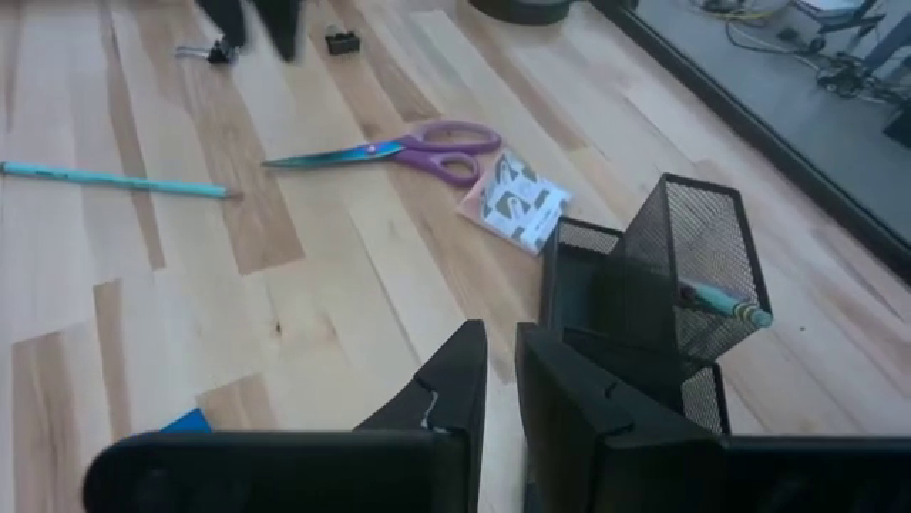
Operator: Suppose the camera faces due south. Is the teal pen located at [10, 168] on the east or west side of the scissors located at [409, 150]?
Robot: East
Operator: Which way would a fan aimed from the scissors located at [409, 150] at the teal pen located at [10, 168] push the air, left or right as seen by the camera?
Robot: Left
